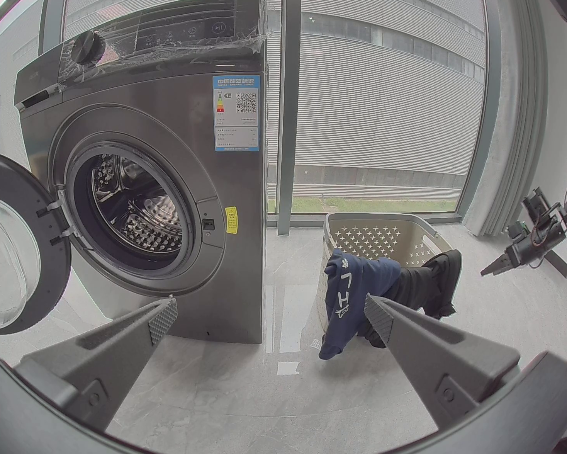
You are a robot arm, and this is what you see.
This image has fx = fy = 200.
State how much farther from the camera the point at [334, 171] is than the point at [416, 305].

25.7 inches

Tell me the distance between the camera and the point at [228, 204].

12.8 inches

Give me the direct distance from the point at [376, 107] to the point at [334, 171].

17.5 inches

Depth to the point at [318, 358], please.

23.1 inches

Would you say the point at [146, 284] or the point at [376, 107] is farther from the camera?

The point at [376, 107]

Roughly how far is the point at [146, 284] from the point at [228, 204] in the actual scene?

13.4 inches

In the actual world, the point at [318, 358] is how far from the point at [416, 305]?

13.1 inches

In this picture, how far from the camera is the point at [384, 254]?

29.9 inches

